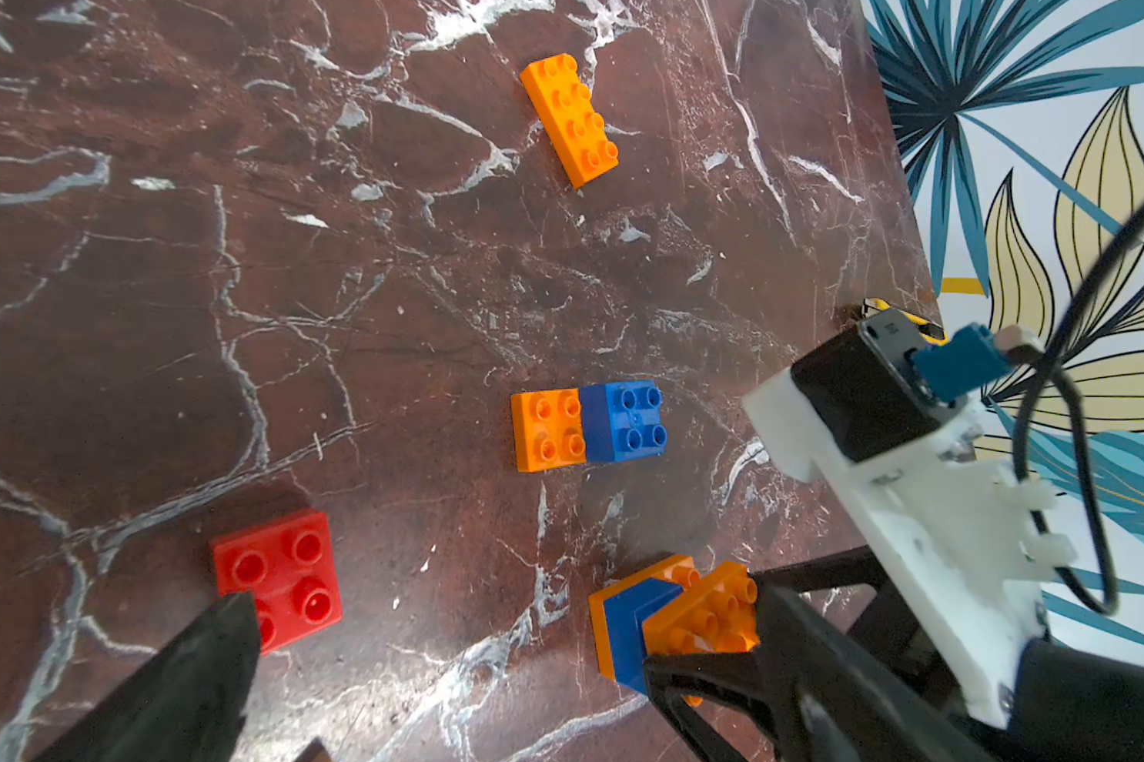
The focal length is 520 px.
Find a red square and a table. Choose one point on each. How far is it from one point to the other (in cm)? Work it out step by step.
Red square: at (282, 571), depth ≈ 15.4 cm
Table: at (7, 219), depth ≈ 15.1 cm
Offset across the image ≈ 12.6 cm
Depth offset = 15.4 - 15.1 = 0.3 cm
Total distance = √(offset across the image² + depth offset²) = √(12.6² + 0.3²) = 12.6 cm
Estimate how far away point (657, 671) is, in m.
0.19
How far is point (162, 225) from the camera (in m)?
0.17
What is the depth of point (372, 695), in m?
0.18
